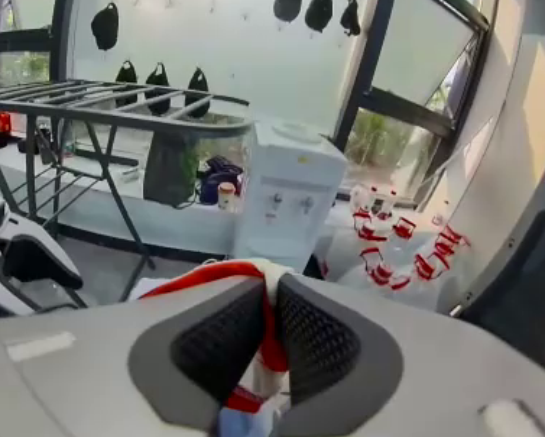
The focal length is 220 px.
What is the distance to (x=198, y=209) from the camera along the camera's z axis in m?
1.038

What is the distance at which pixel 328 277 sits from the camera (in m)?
1.094

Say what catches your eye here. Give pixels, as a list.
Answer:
- red band (272, 353)

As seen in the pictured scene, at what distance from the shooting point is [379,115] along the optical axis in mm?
1240

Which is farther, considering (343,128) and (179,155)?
(343,128)

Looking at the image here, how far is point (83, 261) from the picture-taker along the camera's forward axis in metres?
0.989

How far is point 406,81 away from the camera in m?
1.069

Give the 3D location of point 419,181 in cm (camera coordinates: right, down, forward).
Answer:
(118.9, -25.1, 155.8)

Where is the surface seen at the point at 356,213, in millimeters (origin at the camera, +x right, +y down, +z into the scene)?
(423, -16, 1080)

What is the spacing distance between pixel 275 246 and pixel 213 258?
0.538 meters

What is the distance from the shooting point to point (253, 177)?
66.5cm

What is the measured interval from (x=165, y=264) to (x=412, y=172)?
75.37 inches

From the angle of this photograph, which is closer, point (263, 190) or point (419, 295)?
point (263, 190)

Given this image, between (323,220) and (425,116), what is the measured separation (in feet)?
3.605

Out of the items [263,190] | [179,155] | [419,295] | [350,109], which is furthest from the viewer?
[350,109]

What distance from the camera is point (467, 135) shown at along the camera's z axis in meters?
1.136

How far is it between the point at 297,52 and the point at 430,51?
911mm

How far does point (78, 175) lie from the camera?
733mm
